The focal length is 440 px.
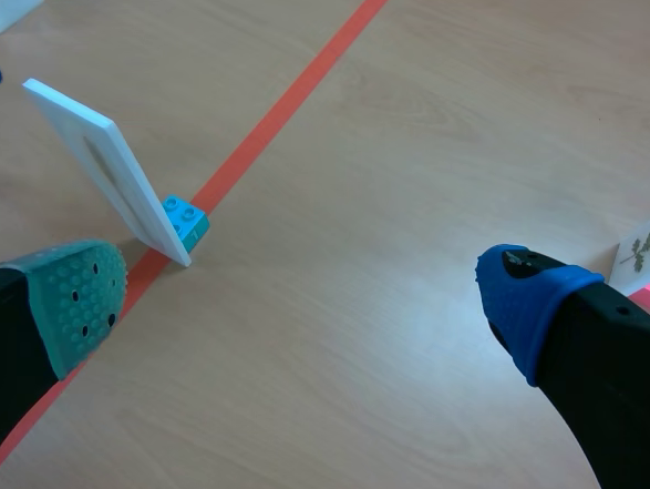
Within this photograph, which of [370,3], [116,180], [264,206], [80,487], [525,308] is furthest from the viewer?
[370,3]

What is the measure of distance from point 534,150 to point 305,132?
0.203 meters

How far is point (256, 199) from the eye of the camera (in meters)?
0.354

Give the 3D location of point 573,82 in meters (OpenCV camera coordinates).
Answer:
(0.242, -0.158, 0.410)

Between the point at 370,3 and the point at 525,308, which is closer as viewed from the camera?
the point at 525,308

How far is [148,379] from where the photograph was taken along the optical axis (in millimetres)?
293

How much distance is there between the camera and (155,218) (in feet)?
0.858

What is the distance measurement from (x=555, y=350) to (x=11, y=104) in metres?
0.477

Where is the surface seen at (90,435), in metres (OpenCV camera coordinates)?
(-0.150, 0.122, 0.278)

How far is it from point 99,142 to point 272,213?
153mm

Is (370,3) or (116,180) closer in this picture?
(116,180)

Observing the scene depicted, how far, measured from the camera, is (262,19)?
0.451m

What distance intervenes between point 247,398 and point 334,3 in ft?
1.324

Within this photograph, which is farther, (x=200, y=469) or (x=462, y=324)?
(x=462, y=324)

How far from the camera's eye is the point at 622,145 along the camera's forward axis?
376 millimetres

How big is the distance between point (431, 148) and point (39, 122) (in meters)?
0.346

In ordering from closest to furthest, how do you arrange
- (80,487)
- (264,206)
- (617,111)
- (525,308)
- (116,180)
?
1. (525,308)
2. (116,180)
3. (80,487)
4. (264,206)
5. (617,111)

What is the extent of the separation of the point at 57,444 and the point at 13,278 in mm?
253

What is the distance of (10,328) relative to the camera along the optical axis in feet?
0.271

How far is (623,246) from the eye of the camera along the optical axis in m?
0.323

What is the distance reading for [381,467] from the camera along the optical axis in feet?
0.878

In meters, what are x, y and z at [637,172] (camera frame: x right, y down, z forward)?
(0.273, -0.063, 0.364)

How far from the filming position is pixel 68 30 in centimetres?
44.1
